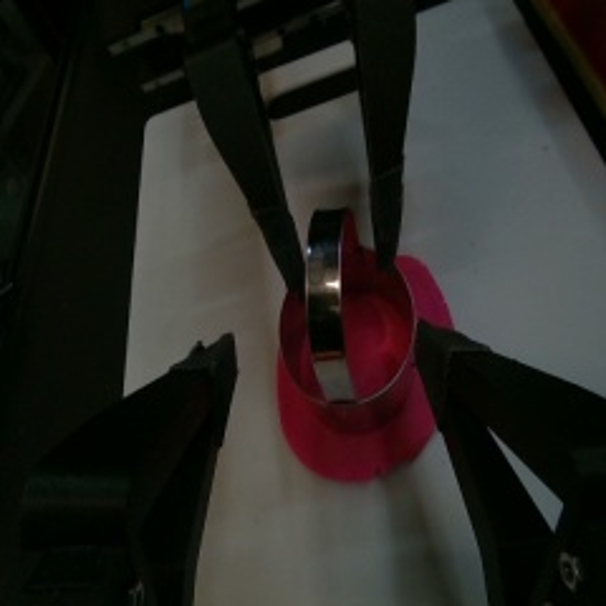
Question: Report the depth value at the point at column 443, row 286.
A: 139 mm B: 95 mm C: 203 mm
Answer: C

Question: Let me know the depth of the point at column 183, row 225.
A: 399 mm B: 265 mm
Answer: B

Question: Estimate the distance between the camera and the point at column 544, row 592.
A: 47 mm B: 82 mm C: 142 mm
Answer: B

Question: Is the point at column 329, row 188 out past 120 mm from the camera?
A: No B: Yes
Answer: B

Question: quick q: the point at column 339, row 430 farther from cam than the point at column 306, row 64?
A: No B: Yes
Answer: A

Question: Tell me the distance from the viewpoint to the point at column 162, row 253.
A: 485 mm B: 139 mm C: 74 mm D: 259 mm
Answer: D

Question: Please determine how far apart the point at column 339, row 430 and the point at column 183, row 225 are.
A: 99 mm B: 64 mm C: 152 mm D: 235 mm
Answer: C

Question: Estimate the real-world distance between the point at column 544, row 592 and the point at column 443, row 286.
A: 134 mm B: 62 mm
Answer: A

